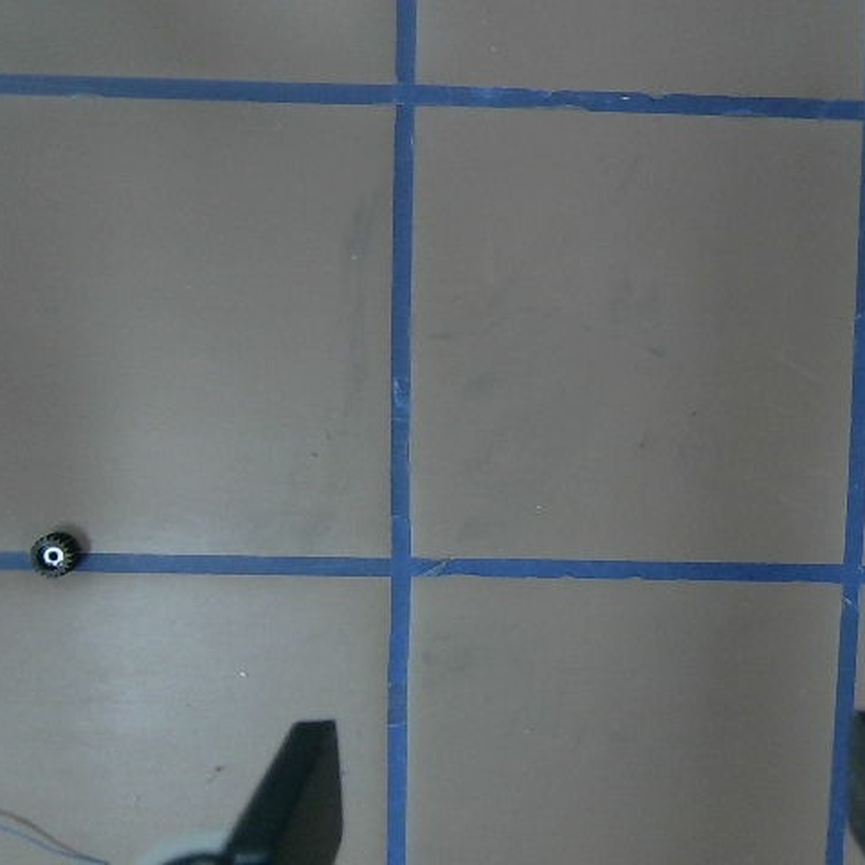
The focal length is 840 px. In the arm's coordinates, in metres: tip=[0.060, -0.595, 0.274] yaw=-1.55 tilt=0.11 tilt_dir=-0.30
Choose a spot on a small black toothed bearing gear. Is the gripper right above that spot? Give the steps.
Small black toothed bearing gear: pixel (56, 554)
Where the gripper would land: (533, 540)
Offset right in the picture ~ -0.242 m
Offset up in the picture ~ -0.001 m
Picture right, in the arm's axes = (cos(yaw), sin(yaw)) = (cos(-1.55), sin(-1.55)) = (0.021, -1.000)
Picture up, in the arm's axes = (-sin(yaw), cos(yaw)) = (1.000, 0.021)
Move = offset right * picture right + offset up * picture up = -0.242 * (0.021, -1.000) + (-0.001) * (1.000, 0.021) = (-0.006, 0.242) m
Goal = tip + move = (0.060, -0.595) + (-0.006, 0.242) = (0.054, -0.353) m
Length of the move = sqrt((-0.006)**2 + 0.242**2) = 0.242 m
Lined up (within 0.02 m)? 0.242 >= 0.02, so no
